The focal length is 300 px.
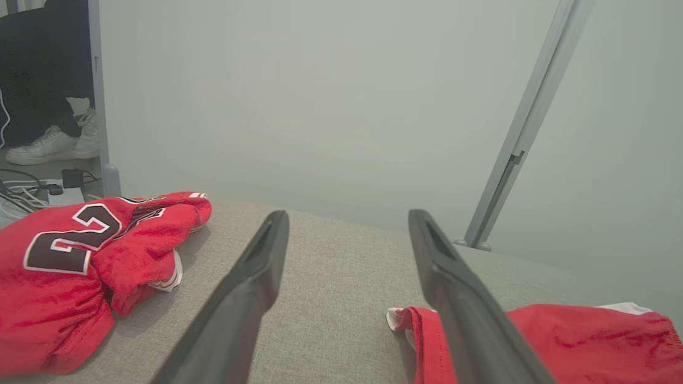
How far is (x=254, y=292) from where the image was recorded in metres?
0.077

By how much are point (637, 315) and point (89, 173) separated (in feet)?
5.211

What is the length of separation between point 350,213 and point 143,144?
53.2 centimetres

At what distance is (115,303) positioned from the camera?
0.786ft

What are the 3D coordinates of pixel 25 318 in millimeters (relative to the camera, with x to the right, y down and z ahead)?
(-216, 87, 209)

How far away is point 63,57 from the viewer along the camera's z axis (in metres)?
0.998

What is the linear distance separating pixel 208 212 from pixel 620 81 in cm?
85.8

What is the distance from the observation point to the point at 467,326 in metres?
0.065

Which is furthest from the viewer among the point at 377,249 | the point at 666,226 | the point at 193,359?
the point at 666,226

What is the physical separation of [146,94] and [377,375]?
2.458 ft

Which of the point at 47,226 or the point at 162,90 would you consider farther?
the point at 162,90

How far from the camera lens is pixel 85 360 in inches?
8.93

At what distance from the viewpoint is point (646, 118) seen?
2.118 feet

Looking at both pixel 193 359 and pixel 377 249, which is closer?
pixel 193 359

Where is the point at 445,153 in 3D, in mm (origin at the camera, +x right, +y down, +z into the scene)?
(247, -91, 713)

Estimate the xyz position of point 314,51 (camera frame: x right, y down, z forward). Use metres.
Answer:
(-0.058, -0.299, 0.641)

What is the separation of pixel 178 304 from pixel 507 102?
70.5 centimetres

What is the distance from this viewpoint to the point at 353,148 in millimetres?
721

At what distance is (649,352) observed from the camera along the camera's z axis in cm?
27.1

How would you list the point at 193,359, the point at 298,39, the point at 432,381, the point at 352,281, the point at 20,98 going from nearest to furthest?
the point at 193,359
the point at 432,381
the point at 352,281
the point at 298,39
the point at 20,98

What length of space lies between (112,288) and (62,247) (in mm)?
47

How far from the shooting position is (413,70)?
0.644m

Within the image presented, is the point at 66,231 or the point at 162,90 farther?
the point at 162,90
